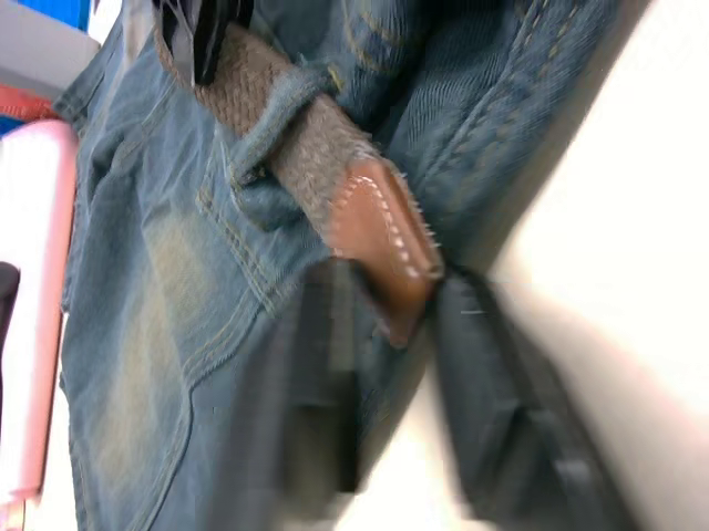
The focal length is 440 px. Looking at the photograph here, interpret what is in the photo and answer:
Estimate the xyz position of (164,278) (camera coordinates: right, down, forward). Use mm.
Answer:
(-97, 9, 226)

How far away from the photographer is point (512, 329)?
7.2 centimetres

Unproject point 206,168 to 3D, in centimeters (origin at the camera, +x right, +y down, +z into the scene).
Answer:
(-6.8, -4.5, 20.8)

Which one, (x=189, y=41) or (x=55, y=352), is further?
(x=55, y=352)

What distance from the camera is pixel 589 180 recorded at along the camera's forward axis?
8.6cm

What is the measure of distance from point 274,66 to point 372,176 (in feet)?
0.212

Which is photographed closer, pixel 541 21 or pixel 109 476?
pixel 541 21

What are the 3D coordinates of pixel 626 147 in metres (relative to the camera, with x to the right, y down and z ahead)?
(0.054, -0.022, 0.082)

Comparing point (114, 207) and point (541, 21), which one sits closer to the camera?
point (541, 21)

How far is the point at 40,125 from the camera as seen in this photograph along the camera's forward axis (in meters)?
0.494

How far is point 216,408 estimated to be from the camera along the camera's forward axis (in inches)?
6.56

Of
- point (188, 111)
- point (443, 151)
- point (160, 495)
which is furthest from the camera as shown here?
point (188, 111)

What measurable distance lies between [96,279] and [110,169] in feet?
0.251

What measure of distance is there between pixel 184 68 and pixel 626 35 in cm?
13.8

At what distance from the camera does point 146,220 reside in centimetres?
25.8

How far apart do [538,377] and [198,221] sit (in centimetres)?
17.7

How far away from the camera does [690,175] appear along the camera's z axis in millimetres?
74

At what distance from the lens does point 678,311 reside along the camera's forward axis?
7.2cm

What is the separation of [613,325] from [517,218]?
3.0 centimetres

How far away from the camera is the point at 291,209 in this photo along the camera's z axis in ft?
0.471

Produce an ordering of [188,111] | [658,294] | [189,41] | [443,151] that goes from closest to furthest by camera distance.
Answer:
[658,294], [443,151], [189,41], [188,111]

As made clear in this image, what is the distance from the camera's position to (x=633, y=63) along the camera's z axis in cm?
8.3
